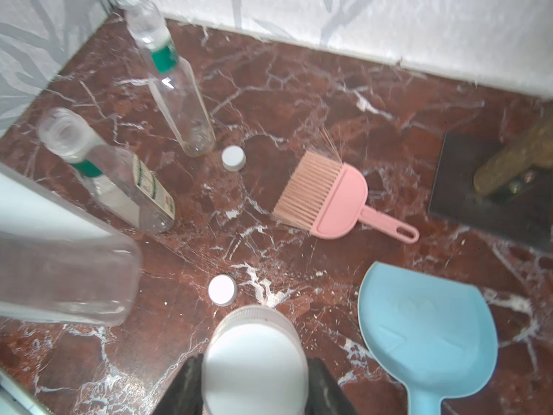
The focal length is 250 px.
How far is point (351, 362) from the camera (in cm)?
30.9
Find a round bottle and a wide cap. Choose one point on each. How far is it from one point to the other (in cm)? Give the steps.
Round bottle: at (173, 88), depth ≈ 33.2 cm
Wide cap: at (253, 379), depth ≈ 8.7 cm
Offset across the image ≈ 24.3 cm
Depth offset = 33.2 - 8.7 = 24.5 cm
Total distance = √(offset across the image² + depth offset²) = √(24.3² + 24.5²) = 34.5 cm
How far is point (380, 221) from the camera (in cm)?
36.2
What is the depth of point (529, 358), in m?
0.29
